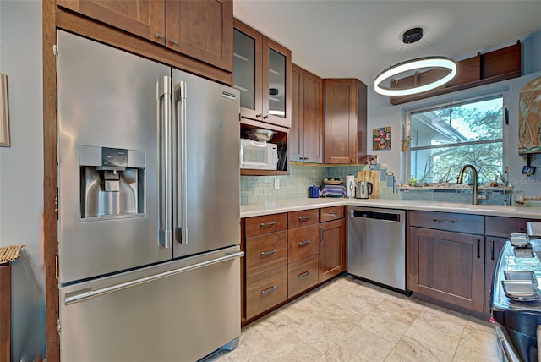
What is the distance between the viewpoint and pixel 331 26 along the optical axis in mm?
2014

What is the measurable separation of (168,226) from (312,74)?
244cm

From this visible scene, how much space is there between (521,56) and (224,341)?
3.41 metres

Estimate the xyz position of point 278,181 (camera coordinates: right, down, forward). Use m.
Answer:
(0.10, 0.01, 2.87)

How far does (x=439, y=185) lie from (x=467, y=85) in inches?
41.0

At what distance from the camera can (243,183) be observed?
8.16 ft

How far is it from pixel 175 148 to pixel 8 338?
52.0 inches

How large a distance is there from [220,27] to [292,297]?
221 cm

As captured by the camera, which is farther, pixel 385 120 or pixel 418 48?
pixel 385 120

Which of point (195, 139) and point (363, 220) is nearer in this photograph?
point (195, 139)

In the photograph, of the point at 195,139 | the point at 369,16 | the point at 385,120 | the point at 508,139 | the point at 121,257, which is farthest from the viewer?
the point at 385,120

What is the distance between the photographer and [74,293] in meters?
1.00

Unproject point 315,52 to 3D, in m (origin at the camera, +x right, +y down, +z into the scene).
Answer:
(0.45, -1.29, 2.40)

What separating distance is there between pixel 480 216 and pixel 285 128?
1.79 metres

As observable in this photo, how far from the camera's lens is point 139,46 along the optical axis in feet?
3.94

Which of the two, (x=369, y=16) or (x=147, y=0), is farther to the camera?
(x=369, y=16)

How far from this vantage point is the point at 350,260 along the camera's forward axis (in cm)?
270

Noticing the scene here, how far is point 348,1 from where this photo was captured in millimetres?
1725

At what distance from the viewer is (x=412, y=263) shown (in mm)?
2254

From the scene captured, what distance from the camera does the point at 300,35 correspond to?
216 centimetres

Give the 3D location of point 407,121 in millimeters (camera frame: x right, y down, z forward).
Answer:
(1696, -740, 2975)

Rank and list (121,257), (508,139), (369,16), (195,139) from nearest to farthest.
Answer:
(121,257) → (195,139) → (369,16) → (508,139)

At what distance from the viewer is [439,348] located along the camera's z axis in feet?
5.24
